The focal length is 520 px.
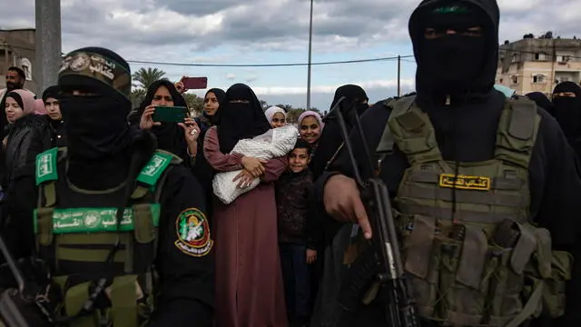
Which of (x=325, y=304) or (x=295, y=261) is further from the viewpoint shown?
(x=295, y=261)

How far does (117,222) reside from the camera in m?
1.79

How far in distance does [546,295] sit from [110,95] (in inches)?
65.1

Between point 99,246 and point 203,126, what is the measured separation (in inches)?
149

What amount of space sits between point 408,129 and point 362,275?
0.53 metres

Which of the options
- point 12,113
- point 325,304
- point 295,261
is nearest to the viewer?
point 325,304

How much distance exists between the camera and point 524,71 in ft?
160

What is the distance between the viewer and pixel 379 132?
1955 mm

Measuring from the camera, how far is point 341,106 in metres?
2.03

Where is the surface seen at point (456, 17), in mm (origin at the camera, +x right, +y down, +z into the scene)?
(570, -501, 1789)

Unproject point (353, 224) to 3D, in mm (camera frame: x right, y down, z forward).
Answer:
(249, 241, 2049)

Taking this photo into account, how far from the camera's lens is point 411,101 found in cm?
196

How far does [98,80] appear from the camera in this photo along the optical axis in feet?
5.99

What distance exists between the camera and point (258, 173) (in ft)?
12.3

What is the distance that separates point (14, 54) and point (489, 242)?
32675 millimetres

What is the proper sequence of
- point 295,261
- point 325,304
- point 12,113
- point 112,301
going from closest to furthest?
point 112,301, point 325,304, point 295,261, point 12,113

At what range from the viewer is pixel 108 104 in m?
1.84

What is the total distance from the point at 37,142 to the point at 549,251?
4.37 metres

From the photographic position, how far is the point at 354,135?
2.01 metres

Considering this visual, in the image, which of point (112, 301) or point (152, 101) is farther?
point (152, 101)

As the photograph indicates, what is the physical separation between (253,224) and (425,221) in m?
2.25

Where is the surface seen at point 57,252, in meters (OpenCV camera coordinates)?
(-0.81, 0.31, 1.80)

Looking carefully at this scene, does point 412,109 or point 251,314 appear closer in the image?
point 412,109
